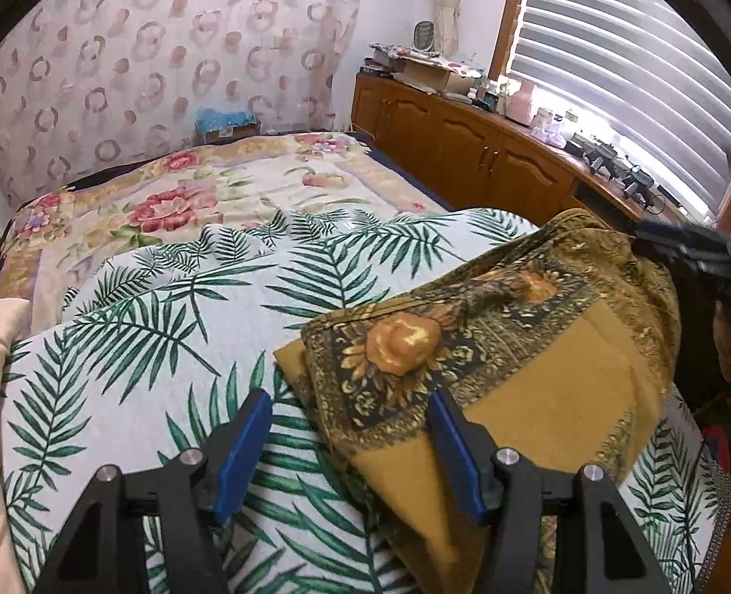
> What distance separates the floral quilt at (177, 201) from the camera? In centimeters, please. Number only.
75.2
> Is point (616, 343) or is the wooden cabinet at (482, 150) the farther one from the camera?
wooden cabinet at (482, 150)
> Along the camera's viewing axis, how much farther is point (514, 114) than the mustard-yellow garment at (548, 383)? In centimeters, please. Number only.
114.6
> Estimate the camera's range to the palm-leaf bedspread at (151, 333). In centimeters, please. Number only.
15.4
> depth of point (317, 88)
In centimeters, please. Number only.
164.6
